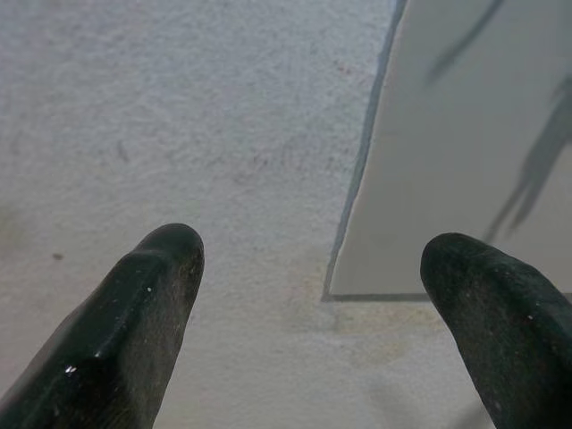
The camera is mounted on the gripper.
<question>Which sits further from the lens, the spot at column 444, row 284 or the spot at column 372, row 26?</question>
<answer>The spot at column 372, row 26 is farther.</answer>
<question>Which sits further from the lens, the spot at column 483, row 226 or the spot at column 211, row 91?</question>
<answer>The spot at column 483, row 226 is farther.</answer>
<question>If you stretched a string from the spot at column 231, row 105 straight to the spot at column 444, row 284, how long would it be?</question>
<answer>3.6 inches or so.</answer>
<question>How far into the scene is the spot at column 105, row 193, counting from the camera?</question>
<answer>The depth is 5.4 inches.</answer>
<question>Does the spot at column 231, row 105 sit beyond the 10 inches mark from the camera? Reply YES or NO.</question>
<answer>NO.</answer>
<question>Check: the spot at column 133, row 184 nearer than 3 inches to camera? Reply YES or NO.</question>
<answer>NO.</answer>
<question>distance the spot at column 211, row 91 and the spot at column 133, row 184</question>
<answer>~1.8 inches</answer>
